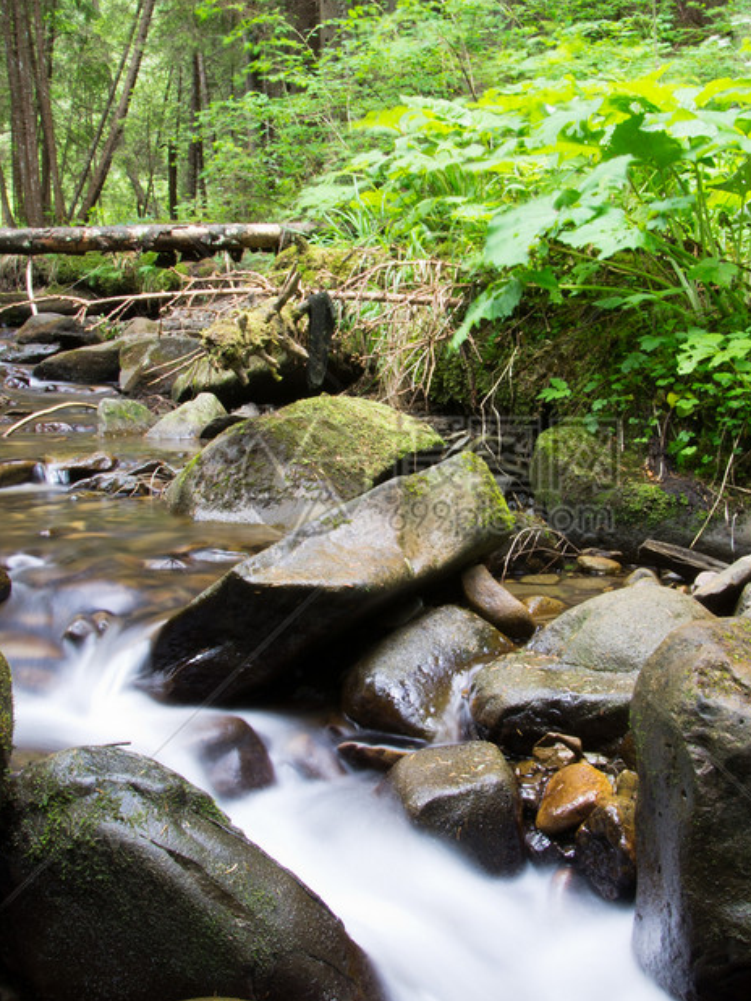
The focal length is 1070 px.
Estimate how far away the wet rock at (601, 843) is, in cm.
327.9
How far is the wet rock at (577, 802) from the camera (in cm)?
344.1
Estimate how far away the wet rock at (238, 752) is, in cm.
376.8
